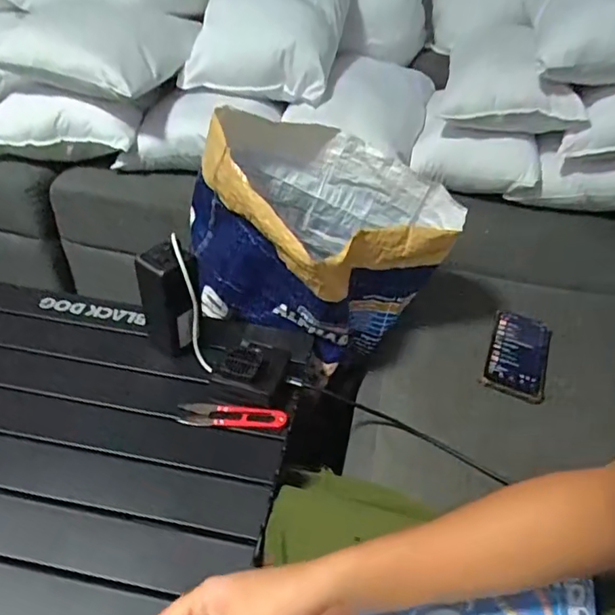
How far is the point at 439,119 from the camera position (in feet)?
3.349

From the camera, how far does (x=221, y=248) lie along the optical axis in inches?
27.58

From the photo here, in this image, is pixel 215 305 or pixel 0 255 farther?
pixel 0 255

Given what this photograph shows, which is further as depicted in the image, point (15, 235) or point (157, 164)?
point (15, 235)

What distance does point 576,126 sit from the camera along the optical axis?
97.7 cm

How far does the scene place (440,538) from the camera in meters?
0.374

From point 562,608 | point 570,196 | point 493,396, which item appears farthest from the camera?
point 570,196

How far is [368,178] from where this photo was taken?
2.490 ft

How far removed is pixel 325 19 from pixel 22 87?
2.019ft

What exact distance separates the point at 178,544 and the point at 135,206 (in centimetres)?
72.6

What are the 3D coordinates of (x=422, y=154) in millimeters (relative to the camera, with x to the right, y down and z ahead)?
(241, -319, 1130)

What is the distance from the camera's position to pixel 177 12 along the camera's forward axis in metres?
1.162

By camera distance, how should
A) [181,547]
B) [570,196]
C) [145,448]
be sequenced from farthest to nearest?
[570,196] > [145,448] > [181,547]

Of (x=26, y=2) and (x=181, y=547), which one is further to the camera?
(x=26, y=2)

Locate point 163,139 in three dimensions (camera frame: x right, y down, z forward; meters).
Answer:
(-0.283, -0.329, 1.063)

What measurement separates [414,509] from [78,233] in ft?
3.009

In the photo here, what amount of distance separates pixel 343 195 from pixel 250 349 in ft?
0.959

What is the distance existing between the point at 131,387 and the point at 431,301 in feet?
1.724

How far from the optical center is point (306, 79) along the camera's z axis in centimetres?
106.3

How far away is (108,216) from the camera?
1.086 m

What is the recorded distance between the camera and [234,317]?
2.429ft

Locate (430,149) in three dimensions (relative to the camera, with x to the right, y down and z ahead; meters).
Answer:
(0.251, -0.323, 1.106)

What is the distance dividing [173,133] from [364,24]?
46.4 centimetres
